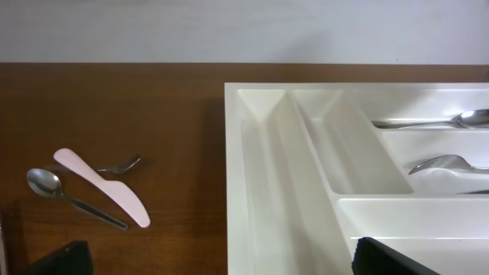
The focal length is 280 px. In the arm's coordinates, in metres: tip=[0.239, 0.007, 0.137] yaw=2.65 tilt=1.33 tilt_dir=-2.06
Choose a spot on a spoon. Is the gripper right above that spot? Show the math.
Spoon: at (79, 204)
Spot straight below the gripper: below the image
Error right in the image ≈ -0.156 m
Error up in the image ≈ 0.146 m
Image right, in the arm's axes = (cos(yaw), sin(yaw)) = (cos(2.65), sin(2.65)) = (-0.882, 0.472)
Image up, in the arm's axes = (-sin(yaw), cos(yaw)) = (-0.472, -0.882)
Move = error right × image right + error up × image up = -0.156 × (-0.882, 0.472) + 0.146 × (-0.472, -0.882) = (0.069, -0.202) m
Target = tip + move = (0.239, 0.007) + (0.069, -0.202) = (0.308, -0.195) m
Distance to move = √(0.069² + (-0.202)²) = 0.213 m
Lined up (within 0.02 m)? 0.213 ≥ 0.02, so no
